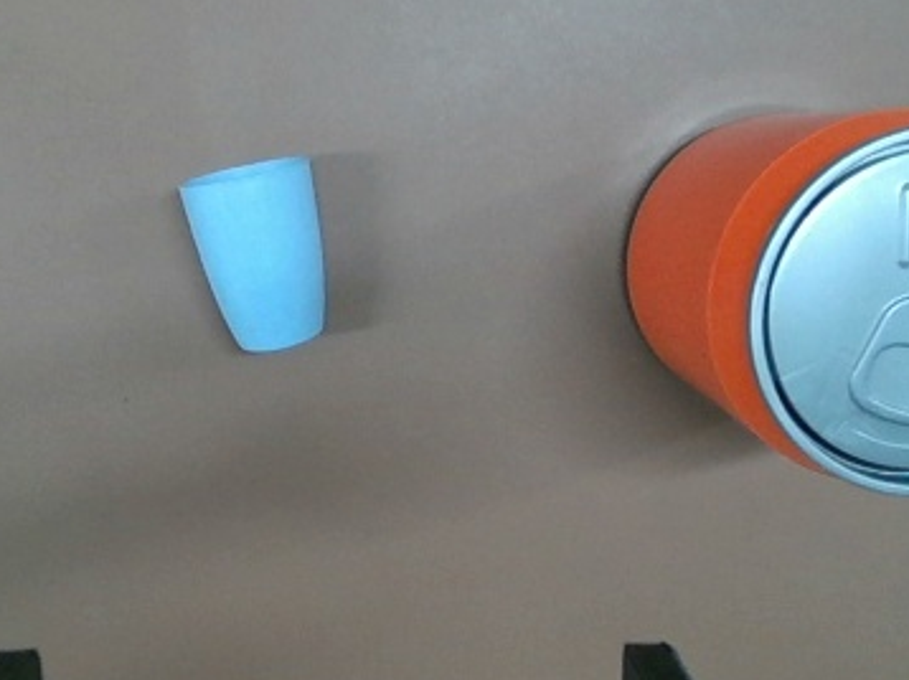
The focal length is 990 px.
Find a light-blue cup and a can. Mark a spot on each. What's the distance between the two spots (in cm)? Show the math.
Light-blue cup: at (255, 216), depth ≈ 55.8 cm
Can: at (887, 285), depth ≈ 43.8 cm
Offset across the image ≈ 30.3 cm
Depth offset = 55.8 - 43.8 = 12.0 cm
Total distance = sqrt(offset across the image^2 + depth offset^2) = sqrt(30.3^2 + 12.0^2) = 32.6 cm
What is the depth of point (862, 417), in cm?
44.8
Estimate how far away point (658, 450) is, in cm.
64.4
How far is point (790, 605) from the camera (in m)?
0.662
